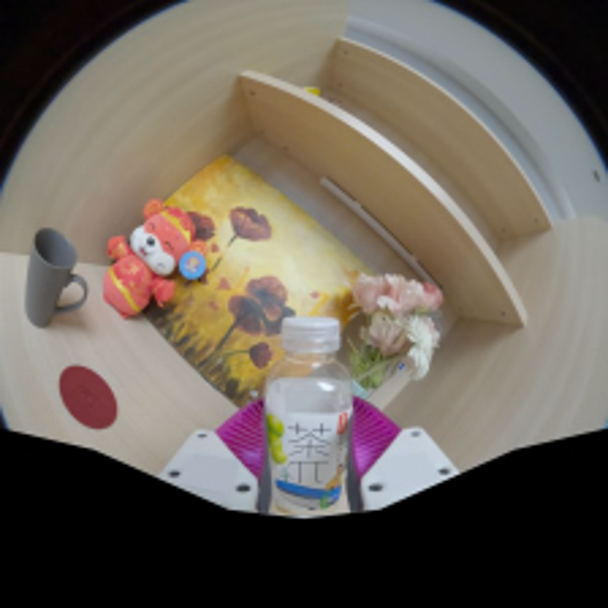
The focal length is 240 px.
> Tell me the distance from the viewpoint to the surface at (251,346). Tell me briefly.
Looks like 44.5 centimetres.
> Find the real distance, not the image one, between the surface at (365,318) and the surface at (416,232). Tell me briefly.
Around 21.0 centimetres.
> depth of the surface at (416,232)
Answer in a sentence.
Its depth is about 42.0 centimetres.
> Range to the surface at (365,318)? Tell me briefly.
Roughly 49.0 centimetres from the viewpoint.
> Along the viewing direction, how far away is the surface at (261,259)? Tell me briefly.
Maybe 47.0 centimetres.
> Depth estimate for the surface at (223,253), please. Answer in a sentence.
It's 45.9 centimetres away.
